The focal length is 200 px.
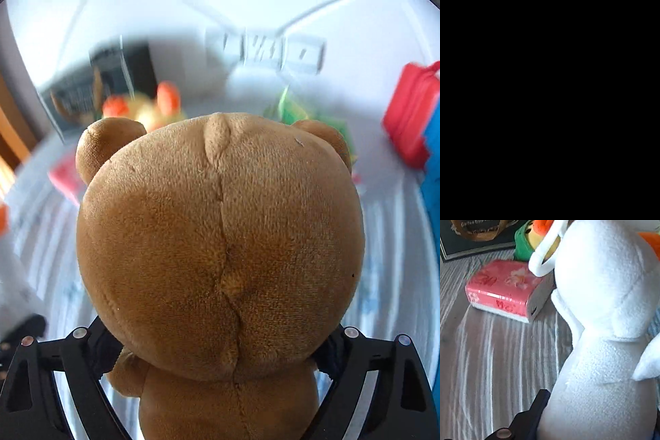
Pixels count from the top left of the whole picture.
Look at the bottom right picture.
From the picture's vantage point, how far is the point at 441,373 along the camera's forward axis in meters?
0.264

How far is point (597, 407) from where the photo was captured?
7.4 centimetres

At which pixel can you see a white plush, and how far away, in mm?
[609, 330], 83 mm

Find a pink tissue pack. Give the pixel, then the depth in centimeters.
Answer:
(507, 290), 28.0 centimeters

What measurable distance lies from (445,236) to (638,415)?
1.669 ft

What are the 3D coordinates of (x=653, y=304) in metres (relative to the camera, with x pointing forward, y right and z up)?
(0.078, 0.043, 0.011)

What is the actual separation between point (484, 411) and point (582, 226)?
227 millimetres

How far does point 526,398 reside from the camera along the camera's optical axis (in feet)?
0.759

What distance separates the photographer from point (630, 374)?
78mm

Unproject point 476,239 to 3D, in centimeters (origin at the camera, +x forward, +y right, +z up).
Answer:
(40.8, -17.7, 20.3)

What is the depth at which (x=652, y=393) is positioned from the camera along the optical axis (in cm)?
8.0

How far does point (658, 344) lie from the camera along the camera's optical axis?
0.073 m

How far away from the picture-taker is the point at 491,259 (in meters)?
0.434

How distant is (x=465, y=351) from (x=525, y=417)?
22.5cm

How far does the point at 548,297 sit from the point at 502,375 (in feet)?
0.484

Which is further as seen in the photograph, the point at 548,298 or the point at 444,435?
the point at 548,298

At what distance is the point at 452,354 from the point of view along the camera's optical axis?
0.282m

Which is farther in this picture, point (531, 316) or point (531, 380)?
point (531, 316)
